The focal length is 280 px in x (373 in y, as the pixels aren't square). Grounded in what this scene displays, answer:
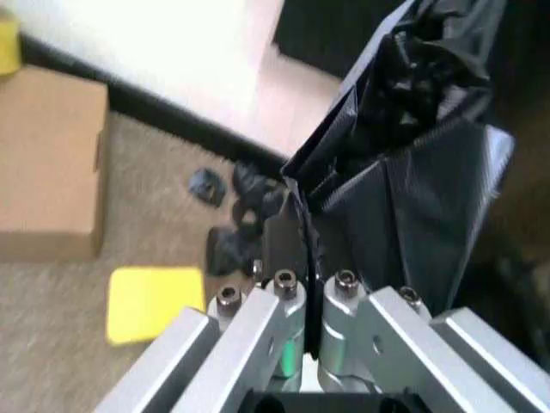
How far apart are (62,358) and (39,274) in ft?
0.267

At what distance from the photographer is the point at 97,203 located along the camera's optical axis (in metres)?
0.337

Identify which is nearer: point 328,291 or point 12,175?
point 328,291

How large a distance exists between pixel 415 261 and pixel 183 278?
1.054ft

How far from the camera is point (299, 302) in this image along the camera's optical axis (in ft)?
0.292

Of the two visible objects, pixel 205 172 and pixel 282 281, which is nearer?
pixel 282 281

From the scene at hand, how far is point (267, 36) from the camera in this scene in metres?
0.381

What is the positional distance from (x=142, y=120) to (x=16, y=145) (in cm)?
17.9

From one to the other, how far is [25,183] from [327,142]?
13.71 inches

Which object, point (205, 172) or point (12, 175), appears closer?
point (12, 175)

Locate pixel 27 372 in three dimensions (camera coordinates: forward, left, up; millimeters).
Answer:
(282, 254, -127)

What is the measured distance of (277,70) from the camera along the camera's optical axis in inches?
16.24

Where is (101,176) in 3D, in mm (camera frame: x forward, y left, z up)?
(369, 232, 31)

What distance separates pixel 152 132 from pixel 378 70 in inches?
17.39

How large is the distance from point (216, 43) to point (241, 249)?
228 mm

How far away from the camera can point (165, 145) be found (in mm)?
476

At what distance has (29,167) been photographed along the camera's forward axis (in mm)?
311

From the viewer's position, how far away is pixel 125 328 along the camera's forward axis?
1.048 ft

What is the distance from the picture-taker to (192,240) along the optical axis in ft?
1.404

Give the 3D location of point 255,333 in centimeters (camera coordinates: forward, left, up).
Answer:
(7.0, 0.5, -2.4)

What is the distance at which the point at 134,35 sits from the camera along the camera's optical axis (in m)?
0.387

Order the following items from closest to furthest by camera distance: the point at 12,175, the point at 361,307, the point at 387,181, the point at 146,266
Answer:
the point at 361,307, the point at 387,181, the point at 12,175, the point at 146,266

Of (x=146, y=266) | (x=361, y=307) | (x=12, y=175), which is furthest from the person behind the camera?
(x=146, y=266)
